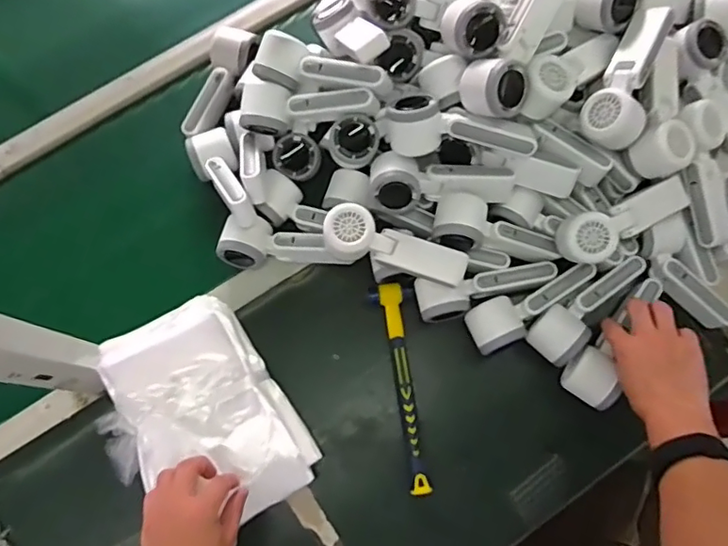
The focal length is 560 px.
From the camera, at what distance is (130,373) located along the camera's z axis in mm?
592

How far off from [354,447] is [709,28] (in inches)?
25.14

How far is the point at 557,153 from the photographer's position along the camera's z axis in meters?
0.649

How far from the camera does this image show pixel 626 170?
2.132 ft

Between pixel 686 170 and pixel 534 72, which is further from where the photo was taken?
pixel 686 170

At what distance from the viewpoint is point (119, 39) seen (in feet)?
2.883

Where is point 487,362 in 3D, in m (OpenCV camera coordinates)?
(0.150, 0.109, 0.675)

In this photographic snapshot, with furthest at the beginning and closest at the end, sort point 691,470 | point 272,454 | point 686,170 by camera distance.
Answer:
point 686,170 → point 272,454 → point 691,470

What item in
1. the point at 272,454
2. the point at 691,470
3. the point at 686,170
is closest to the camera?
the point at 691,470

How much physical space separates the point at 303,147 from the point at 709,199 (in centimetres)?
49.0

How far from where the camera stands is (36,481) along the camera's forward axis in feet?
2.052

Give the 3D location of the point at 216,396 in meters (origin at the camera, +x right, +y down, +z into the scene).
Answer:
(-0.162, 0.135, 0.608)

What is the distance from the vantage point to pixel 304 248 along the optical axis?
67.6cm

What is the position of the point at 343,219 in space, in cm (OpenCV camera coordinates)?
(-2.3, -6.0, 62.3)

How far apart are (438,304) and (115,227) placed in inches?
17.06

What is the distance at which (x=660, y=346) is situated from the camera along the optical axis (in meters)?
0.556

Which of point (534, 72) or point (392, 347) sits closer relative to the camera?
point (534, 72)

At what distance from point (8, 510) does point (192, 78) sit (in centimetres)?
58.7

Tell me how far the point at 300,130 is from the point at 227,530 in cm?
46.5

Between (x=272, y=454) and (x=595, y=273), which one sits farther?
(x=595, y=273)

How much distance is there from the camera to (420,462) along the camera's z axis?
638 millimetres

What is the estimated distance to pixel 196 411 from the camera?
1.982 ft

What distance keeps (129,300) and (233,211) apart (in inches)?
7.10
